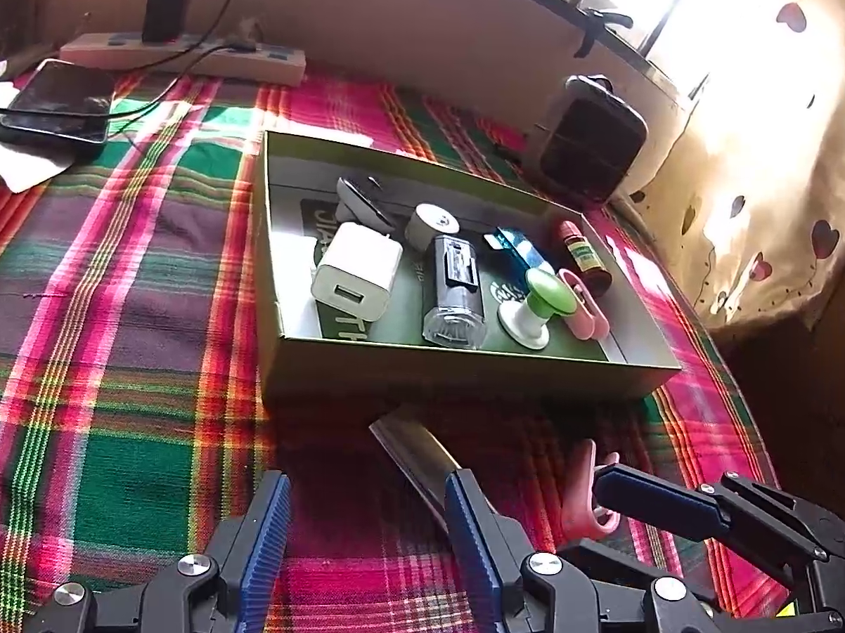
In which direction, leftward or rightward from the camera, would a sideways sweep of the white power strip bring it into contact with the phone? leftward
Rotating the picture 90 degrees counterclockwise, which would sit farther right, the white power strip or the white charger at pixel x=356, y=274? the white charger
If air were blown at the white power strip from the outside inward toward the photo's middle, which way would the white power strip be pushed, left or right? right
Is it true that the white power strip is closer to the camera than the white charger? no
If this photo were cut into a left photo and a right photo, which one, left or right, would the phone mostly fit into? left
